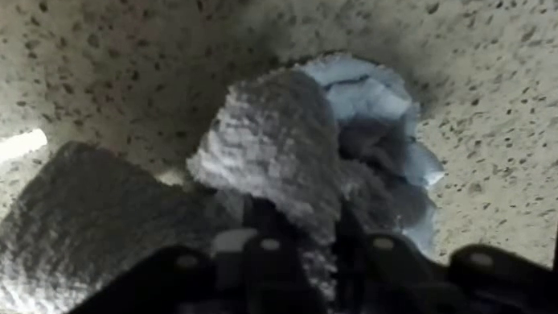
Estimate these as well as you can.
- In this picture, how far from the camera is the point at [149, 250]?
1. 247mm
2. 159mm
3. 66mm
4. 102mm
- 2
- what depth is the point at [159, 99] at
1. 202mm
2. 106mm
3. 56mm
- 1
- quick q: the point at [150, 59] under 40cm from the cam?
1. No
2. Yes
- 2
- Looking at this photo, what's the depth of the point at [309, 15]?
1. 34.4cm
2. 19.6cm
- 2
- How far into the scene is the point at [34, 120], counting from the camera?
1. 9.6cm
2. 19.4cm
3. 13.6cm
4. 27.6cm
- 2
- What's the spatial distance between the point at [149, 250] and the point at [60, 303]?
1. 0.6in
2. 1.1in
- 2
